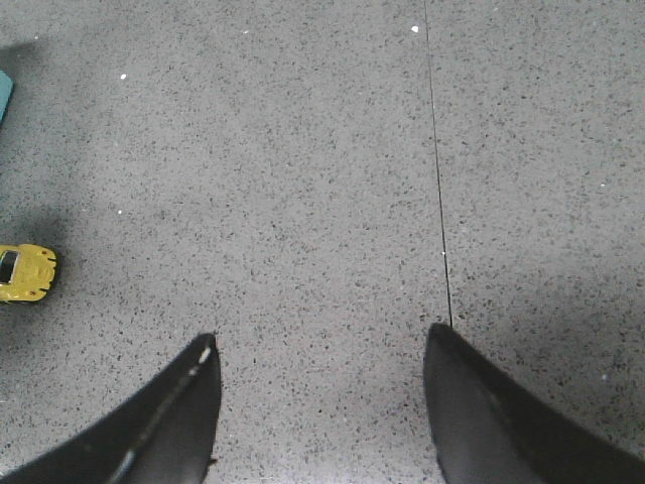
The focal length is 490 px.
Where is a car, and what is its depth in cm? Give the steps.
Location: (27, 264)
Edges: (28, 244), (28, 301)
Size in the image = 301 - 244 = 57 px
True size ≈ 4.6 cm
Depth = focal length * true size / size in the image = 490 * 4.6 / 57 = 39.5 cm
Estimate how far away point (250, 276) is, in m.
0.353
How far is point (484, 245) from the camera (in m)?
0.312
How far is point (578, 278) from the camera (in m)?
0.289
